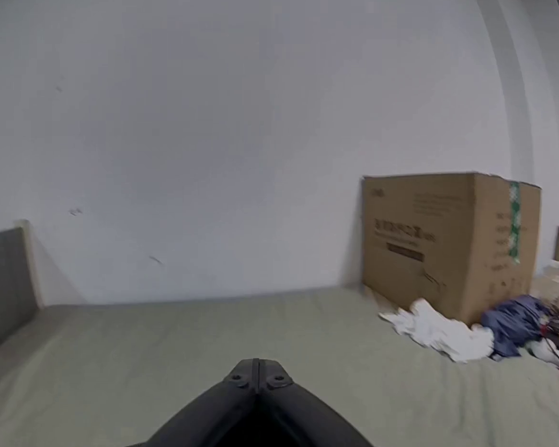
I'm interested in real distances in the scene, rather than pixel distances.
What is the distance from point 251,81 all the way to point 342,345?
1047mm

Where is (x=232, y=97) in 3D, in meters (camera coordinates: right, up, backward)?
(-0.187, 0.521, -1.035)

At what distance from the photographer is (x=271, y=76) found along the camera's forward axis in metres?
1.065

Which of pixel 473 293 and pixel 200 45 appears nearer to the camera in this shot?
pixel 473 293

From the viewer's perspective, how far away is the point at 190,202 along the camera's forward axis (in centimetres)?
103.8

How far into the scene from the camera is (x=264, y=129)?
3.556 ft

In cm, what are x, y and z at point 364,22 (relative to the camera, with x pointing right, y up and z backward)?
(45.8, 105.8, -114.0)

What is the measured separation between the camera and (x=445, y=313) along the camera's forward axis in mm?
746

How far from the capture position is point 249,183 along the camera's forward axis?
109.4cm

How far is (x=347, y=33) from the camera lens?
3.694 ft

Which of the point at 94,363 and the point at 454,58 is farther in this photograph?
the point at 454,58

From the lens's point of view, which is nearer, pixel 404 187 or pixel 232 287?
pixel 404 187

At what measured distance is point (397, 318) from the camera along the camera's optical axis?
32.63 inches

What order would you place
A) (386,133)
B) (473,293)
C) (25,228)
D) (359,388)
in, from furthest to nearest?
(386,133) → (25,228) → (473,293) → (359,388)

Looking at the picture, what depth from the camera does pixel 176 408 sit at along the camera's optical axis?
1.441ft

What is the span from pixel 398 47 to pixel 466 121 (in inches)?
24.20

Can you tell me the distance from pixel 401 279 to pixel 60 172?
145.6 cm

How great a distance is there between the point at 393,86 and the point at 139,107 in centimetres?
119.8

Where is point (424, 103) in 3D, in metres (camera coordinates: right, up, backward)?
(0.795, 0.662, -1.269)

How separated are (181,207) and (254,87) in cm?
58.4

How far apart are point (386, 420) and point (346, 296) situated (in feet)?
2.252

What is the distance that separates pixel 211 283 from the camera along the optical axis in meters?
1.088

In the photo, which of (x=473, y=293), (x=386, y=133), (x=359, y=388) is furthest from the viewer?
(x=386, y=133)
